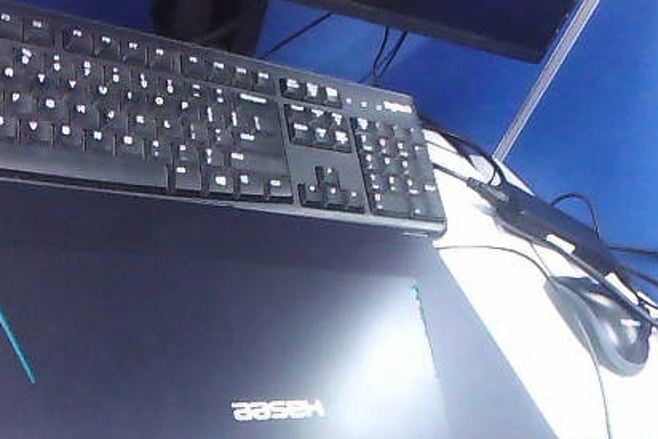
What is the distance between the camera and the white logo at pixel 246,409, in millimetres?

Around 348 mm

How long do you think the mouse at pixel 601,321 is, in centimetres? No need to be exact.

Around 10 cm

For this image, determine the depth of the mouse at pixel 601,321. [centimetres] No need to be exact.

Around 57 cm

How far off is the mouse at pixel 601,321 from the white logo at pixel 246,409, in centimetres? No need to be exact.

Around 33 cm

